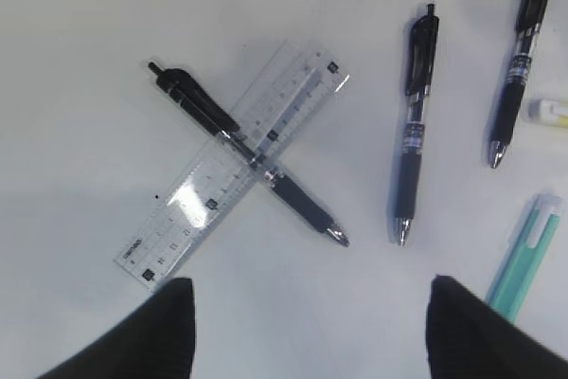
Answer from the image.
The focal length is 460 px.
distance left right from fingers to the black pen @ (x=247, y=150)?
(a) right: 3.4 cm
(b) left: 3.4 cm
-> b
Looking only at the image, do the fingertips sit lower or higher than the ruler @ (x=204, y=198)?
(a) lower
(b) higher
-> a
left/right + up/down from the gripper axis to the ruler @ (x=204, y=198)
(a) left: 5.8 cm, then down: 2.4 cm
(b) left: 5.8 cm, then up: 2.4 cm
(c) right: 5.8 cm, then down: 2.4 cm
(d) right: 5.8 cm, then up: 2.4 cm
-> a
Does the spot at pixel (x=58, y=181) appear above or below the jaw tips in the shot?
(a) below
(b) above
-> b
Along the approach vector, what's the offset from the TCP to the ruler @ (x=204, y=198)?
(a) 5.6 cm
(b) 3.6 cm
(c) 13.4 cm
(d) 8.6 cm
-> c
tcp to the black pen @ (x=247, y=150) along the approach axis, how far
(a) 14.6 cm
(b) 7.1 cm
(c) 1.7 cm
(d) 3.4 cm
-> a
